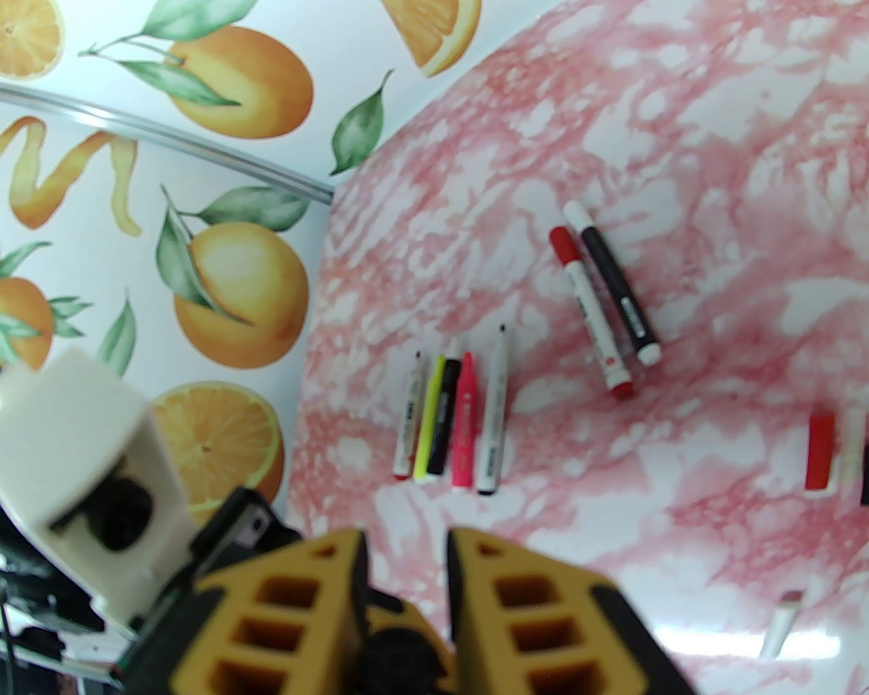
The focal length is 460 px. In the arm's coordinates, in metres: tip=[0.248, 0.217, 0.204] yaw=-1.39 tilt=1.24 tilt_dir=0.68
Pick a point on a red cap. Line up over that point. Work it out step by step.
Red cap: at (562, 242)
Spot straight below the gripper: (418, 552)
Gap right in the image ≈ -0.056 m (as if seen from straight overhead; perspective puts the point's pixel right of the landing spot)
Gap up in the image ≈ 0.211 m
Image right, in the arm's axes = (cos(yaw), sin(yaw)) = (cos(-1.39), sin(-1.39)) = (0.180, -0.984)
Image up, in the arm's axes = (-sin(yaw), cos(yaw)) = (0.984, 0.180)
Move = gap right × image right + gap up × image up = -0.056 × (0.180, -0.984) + 0.211 × (0.984, 0.180) = (0.198, 0.093) m
Target = tip + move = (0.248, 0.217) + (0.198, 0.093) = (0.446, 0.310) m
Length of the move = √(0.198² + 0.093²) = 0.219 m
Lined up before the move (within 0.02 m)? 0.219 ≥ 0.02, so no
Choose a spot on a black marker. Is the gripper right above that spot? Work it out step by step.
Black marker: at (643, 339)
Spot straight below the gripper: (418, 552)
Gap right in the image ≈ -0.014 m (as if seen from straight overhead; perspective puts the point's pixel right of the landing spot)
Gap up in the image ≈ 0.112 m
Image right, in the arm's axes = (cos(yaw), sin(yaw)) = (cos(-1.39), sin(-1.39)) = (0.180, -0.984)
Image up, in the arm's axes = (-sin(yaw), cos(yaw)) = (0.984, 0.180)
Move = gap right × image right + gap up × image up = -0.014 × (0.180, -0.984) + 0.112 × (0.984, 0.180) = (0.108, 0.034) m
Target = tip + move = (0.248, 0.217) + (0.108, 0.034) = (0.356, 0.251) m
Length of the move = √(0.108² + 0.034²) = 0.113 m
Lined up (within 0.02 m)? 0.113 ≥ 0.02, so no
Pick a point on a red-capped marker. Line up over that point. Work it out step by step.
Red-capped marker: at (616, 374)
Spot straight below the gripper: (418, 552)
Gap right in the image ≈ -0.039 m (as if seen from straight overhead; perspective puts the point's pixel right of the landing spot)
Gap up in the image ≈ 0.098 m
Image right, in the arm's axes = (cos(yaw), sin(yaw)) = (cos(-1.39), sin(-1.39)) = (0.180, -0.984)
Image up, in the arm's axes = (-sin(yaw), cos(yaw)) = (0.984, 0.180)
Move = gap right × image right + gap up × image up = -0.039 × (0.180, -0.984) + 0.098 × (0.984, 0.180) = (0.089, 0.056) m
Target = tip + move = (0.248, 0.217) + (0.089, 0.056) = (0.337, 0.273) m
Length of the move = √(0.089² + 0.056²) = 0.105 m
Lined up before the move (within 0.02 m)? 0.105 ≥ 0.02, so no
